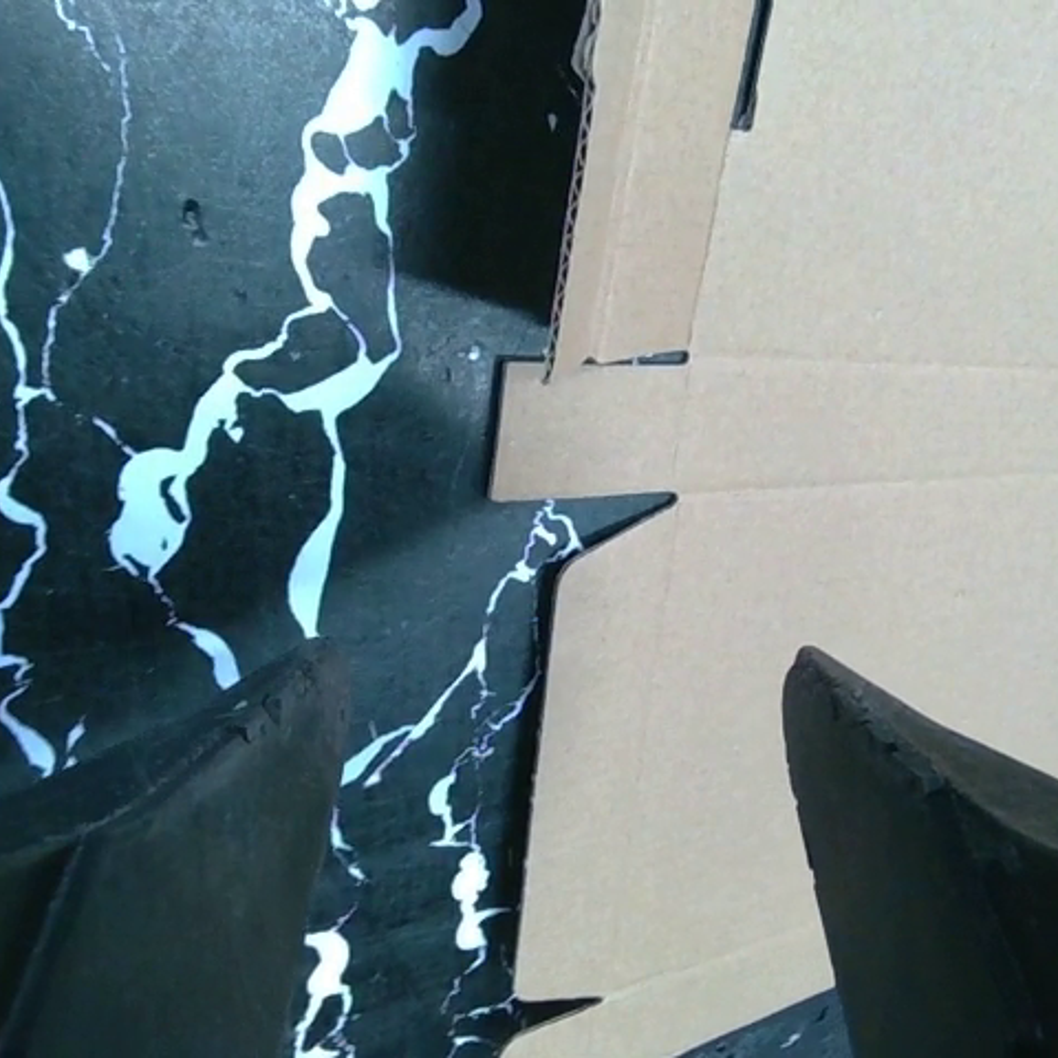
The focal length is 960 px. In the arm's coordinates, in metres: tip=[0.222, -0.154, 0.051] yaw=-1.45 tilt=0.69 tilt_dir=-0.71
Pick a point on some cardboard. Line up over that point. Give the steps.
Cardboard: at (959, 265)
Where the gripper would land: (460, 561)
Error right in the picture ≈ 0.121 m
Error up in the picture ≈ 0.046 m
Picture right, in the arm's axes = (cos(yaw), sin(yaw)) = (cos(-1.45), sin(-1.45)) = (0.121, -0.993)
Picture up, in the arm's axes = (-sin(yaw), cos(yaw)) = (0.993, 0.121)
Move = error right × picture right + error up × picture up = 0.121 × (0.121, -0.993) + 0.046 × (0.993, 0.121) = (0.060, -0.115) m
Goal = tip + move = (0.222, -0.154) + (0.060, -0.115) = (0.282, -0.269) m
Length of the move = √(0.060² + (-0.115)²) = 0.130 m
Already lined up (within 0.02 m)? 0.130 ≥ 0.02, so no
